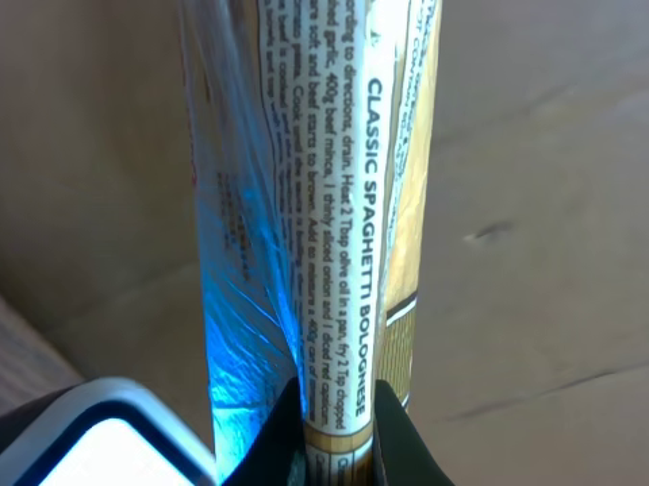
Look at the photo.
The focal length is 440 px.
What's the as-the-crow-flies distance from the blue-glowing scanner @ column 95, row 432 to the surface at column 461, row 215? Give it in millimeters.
163
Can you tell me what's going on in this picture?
A dark gripper holds a long plastic food packet printed with a spaghetti bolognese recipe, beside a white-rimmed device with a bright face, against a brownish background.
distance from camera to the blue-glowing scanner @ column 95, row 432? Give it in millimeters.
149
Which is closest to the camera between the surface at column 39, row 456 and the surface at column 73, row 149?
surface at column 39, row 456
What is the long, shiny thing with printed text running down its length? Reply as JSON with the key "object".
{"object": "food packet with a printed recipe"}
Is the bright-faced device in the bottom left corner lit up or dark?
It is lit up.
